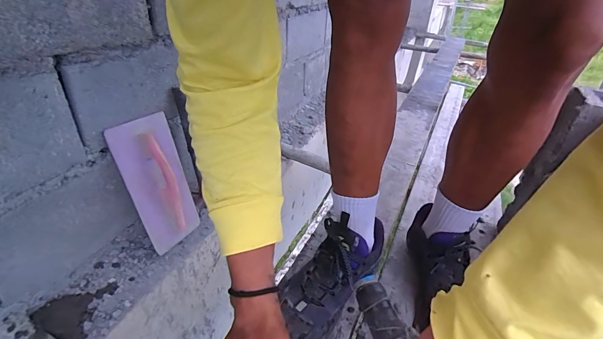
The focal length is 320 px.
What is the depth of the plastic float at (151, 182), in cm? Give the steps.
Edges: (130, 121), (172, 247)
Real span: about 29.9 cm
Span in the image = sqrt((172 - 130)^2 + (247 - 121)^2) = 133 px
Depth = focal length * real span / span in the image = 320 * 29.9 / 133 = 71.9 cm
